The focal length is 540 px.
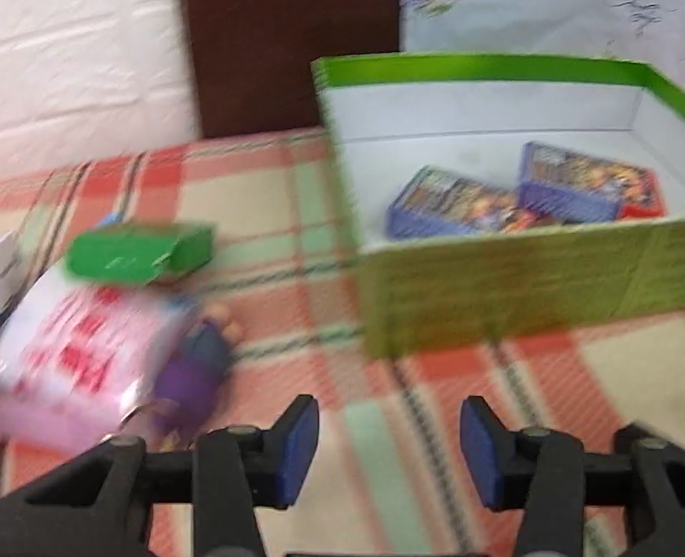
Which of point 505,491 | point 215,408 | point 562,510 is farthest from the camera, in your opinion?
point 215,408

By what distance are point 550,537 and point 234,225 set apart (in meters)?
0.28

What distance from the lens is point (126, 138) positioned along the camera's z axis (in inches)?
16.59

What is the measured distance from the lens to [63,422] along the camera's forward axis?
204mm

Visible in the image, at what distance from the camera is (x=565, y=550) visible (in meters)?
0.06

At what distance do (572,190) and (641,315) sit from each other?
79 mm

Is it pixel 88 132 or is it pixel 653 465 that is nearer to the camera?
pixel 653 465

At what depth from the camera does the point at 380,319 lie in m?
0.22

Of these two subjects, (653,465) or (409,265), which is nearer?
(653,465)

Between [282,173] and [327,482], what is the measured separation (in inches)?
9.13

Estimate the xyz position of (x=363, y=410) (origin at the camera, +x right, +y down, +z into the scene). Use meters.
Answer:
(0.008, 0.056, 0.222)

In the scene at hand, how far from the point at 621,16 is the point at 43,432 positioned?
534mm

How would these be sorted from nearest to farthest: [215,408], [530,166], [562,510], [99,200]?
[562,510] < [215,408] < [530,166] < [99,200]

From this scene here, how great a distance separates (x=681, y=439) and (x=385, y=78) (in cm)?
29.2

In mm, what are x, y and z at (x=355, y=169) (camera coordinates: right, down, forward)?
(9, -75, 363)

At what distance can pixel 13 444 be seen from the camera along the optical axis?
0.690 feet

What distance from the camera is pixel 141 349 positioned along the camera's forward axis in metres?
0.21

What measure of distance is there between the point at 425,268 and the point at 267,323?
9.3 centimetres

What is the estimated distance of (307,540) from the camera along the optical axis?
0.18 m

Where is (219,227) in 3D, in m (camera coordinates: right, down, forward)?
(-0.076, -0.031, 0.324)

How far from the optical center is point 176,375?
0.21m

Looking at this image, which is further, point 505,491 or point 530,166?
point 530,166

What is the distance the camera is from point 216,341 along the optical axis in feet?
0.76
